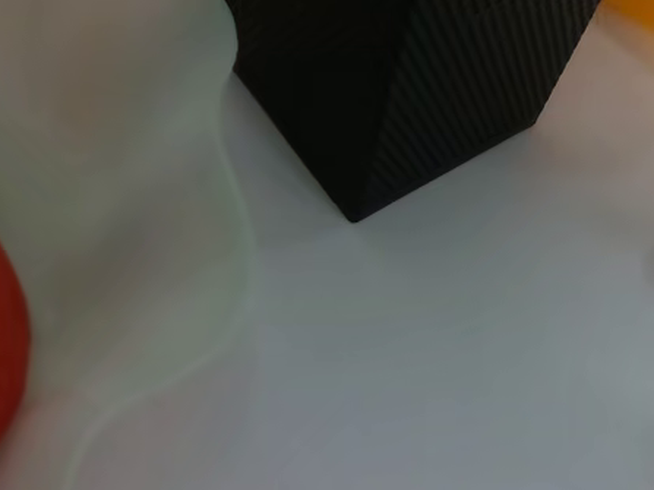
Which of the pen holder at (406, 41) and point (584, 316) is at the front, depth-wise?
the pen holder at (406, 41)
what is distance of point (564, 408) to the camera
Give it in centimetres.
23.5 centimetres
Camera-to-point (487, 243) range (centimetres)?
25.8 centimetres
How far is the pen holder at (406, 41) to point (564, 408) (centimetres)?
11.0 centimetres
Depth reading at point (438, 340) (centimetres)?
24.1 centimetres
How far does point (264, 483) lie from the point of view of this shot (centimetres)?
21.7 centimetres
Could you work out the distance between point (438, 340) and point (433, 173) (centimetres)?
5.0 centimetres
Give the depth of point (631, 163) relative to the camera. Give it in centimetres.
27.8 centimetres
